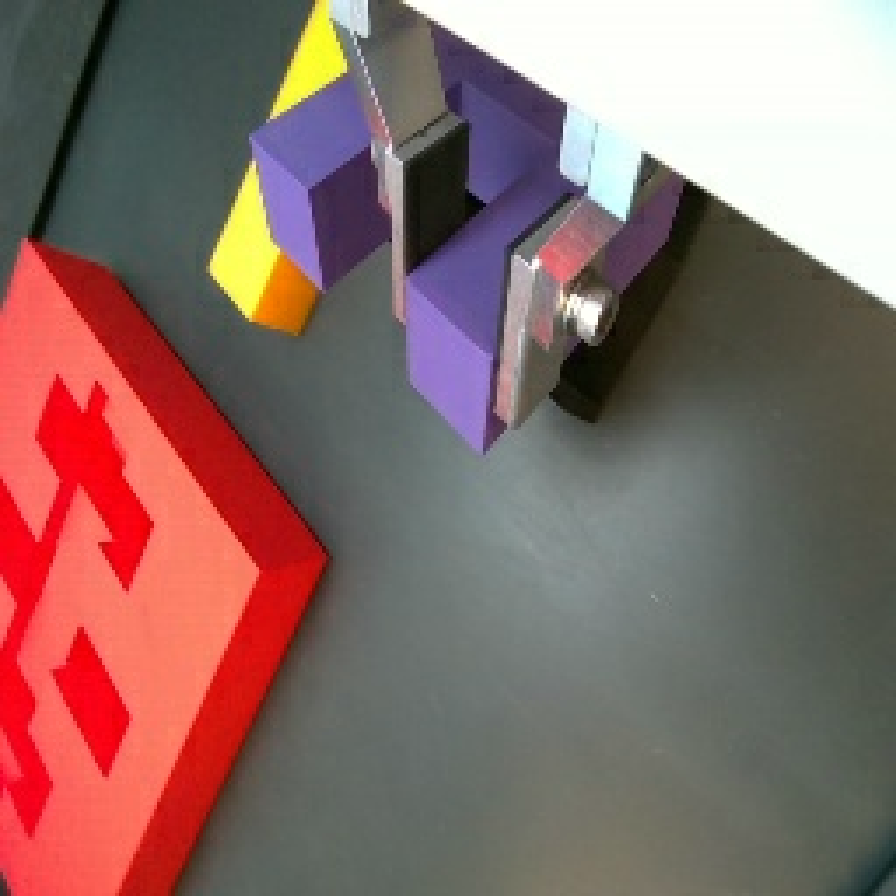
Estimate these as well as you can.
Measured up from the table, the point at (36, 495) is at 5.4cm.
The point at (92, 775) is 5.4cm above the table.
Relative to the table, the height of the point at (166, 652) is 5.4cm.
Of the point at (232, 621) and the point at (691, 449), the point at (232, 621) is higher.
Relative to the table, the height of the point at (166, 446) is 5.4cm.
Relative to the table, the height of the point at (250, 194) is 3.7cm.
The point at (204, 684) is 5.4cm above the table.
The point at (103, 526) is 4.4cm above the table.
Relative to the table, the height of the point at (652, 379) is 0.0cm.
